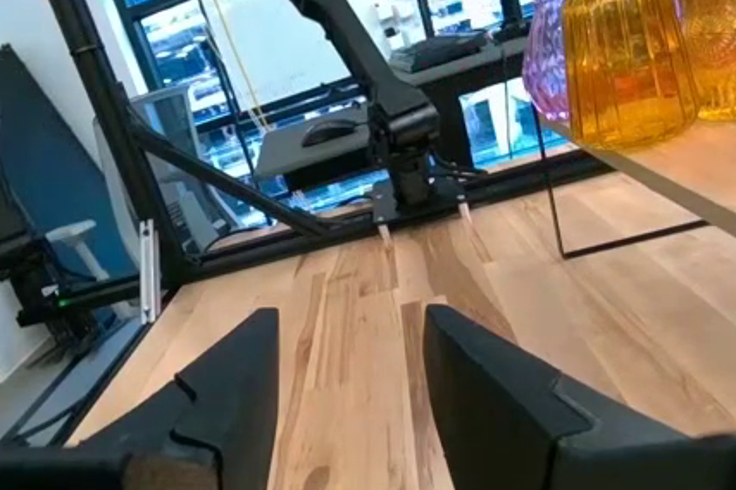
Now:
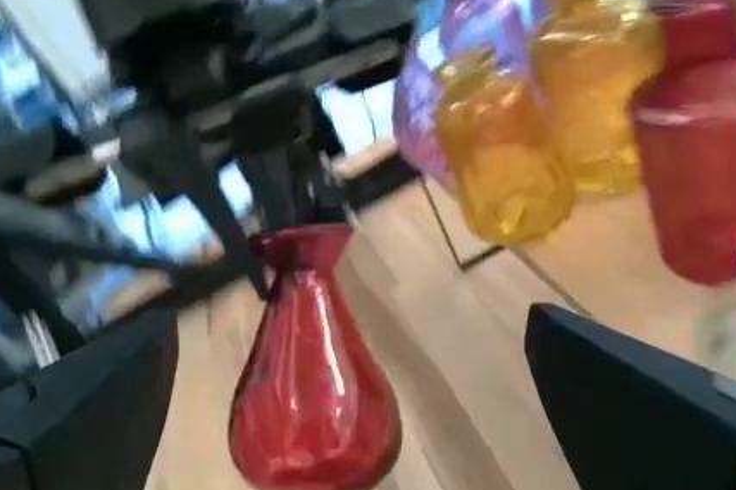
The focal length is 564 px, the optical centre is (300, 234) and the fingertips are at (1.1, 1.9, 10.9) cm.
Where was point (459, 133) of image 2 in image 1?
[581, 21]
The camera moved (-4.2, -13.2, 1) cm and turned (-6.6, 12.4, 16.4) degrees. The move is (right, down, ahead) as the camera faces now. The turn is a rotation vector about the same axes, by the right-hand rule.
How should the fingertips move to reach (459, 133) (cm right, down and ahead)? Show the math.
Same point in image 1: (581, 21)
Lens distortion: small
Corrected for the turn = (581, 21) rotated by (6.6, -12.4, -16.4) degrees = (377, -93)
Disparity in y = -93 - 133 = -226 px
Pixels from centre = -93 - 234 = -327 px
Depth = (focal length × move down - pixels from centre × move ahead) / disparity = (564 × (-13.2) - (-327) × 1) / (-226) = (-7444.8 - (-327)) / (-226) = -7117.8 / (-226) = 31.5 cm
Right of the camera = (x - centre x) × depth / focal length = (459 - 300) × 31.5 / 564 = 8.9 cm
Down from the camera = (y - centre y) × depth / focal length = (133 - 234) × 31.5 / 564 = -5.6 cm
From the fingertips = (right, down, depth) - fingertips = (8.9, -5.6, 31.5) - (1.1, 1.9, 10.9) = (7.8, -7.5, 20.6) cm
Is that point where the fingertips would close? no
